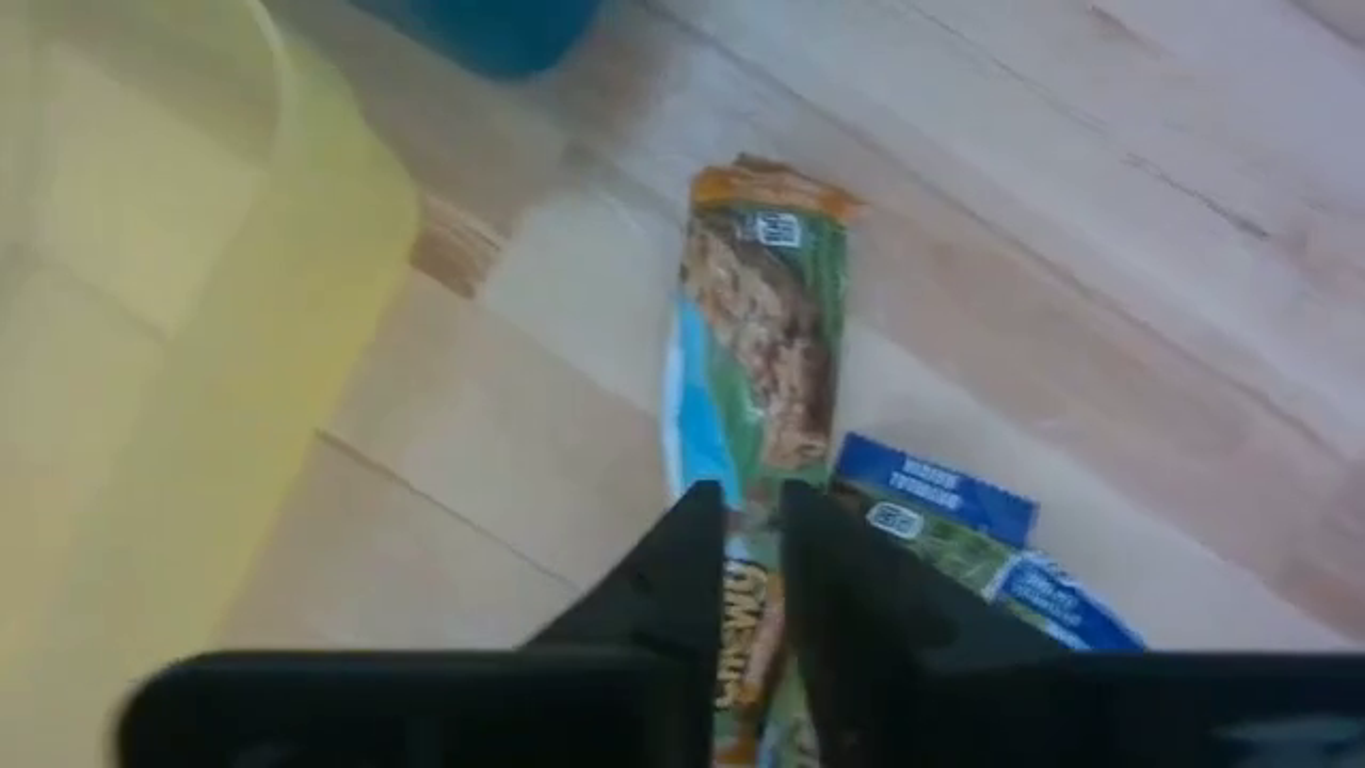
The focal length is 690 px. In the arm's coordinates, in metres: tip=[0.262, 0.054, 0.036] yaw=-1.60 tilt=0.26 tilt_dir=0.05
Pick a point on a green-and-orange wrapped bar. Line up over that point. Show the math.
Green-and-orange wrapped bar: pixel (762, 353)
Going straight down, the gripper lands at: (741, 468)
Gap right in the image ≈ 0.004 m
Gap up in the image ≈ 0.023 m
Image right, in the arm's axes = (cos(yaw), sin(yaw)) = (cos(-1.60), sin(-1.60)) = (-0.029, -1.000)
Image up, in the arm's axes = (-sin(yaw), cos(yaw)) = (1.000, -0.029)
Move = gap right · image right + gap up · image up = 0.004 · (-0.029, -1.000) + 0.023 · (1.000, -0.029) = (0.023, -0.005) m
Target = tip + move = (0.262, 0.054) + (0.023, -0.005) = (0.285, 0.049) m
Distance to move = √(0.023² + (-0.005)²) = 0.024 m
Lined up already (within 0.02 m)? 0.024 ≥ 0.02, so no
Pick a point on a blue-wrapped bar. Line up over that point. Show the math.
Blue-wrapped bar: pixel (960, 536)
Going straight down, the gripper lands at: (741, 468)
Gap right in the image ≈ 0.046 m
Gap up in the image ≈ -0.015 m
Image right, in the arm's axes = (cos(yaw), sin(yaw)) = (cos(-1.60), sin(-1.60)) = (-0.029, -1.000)
Image up, in the arm's axes = (-sin(yaw), cos(yaw)) = (1.000, -0.029)
Move = gap right · image right + gap up · image up = 0.046 · (-0.029, -1.000) + (-0.015) · (1.000, -0.029) = (-0.016, -0.046) m
Target = tip + move = (0.262, 0.054) + (-0.016, -0.046) = (0.246, 0.008) m
Distance to move = √((-0.016)² + (-0.046)²) = 0.049 m
Lined up already (within 0.02 m)? 0.049 ≥ 0.02, so no
